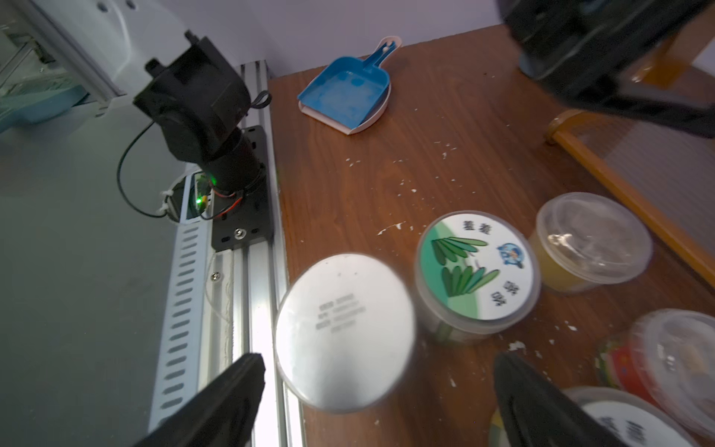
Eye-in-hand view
1. What is the direct line distance between the leaf lid at (476, 266) and the dustpan at (345, 92)? Round it.
about 0.37 meters
2. Do you know how wide the white lid at (345, 329) is? Round it.
about 0.08 meters
3. Of the white lid at (345, 329) and the dustpan, which has the smaller depth?
the white lid
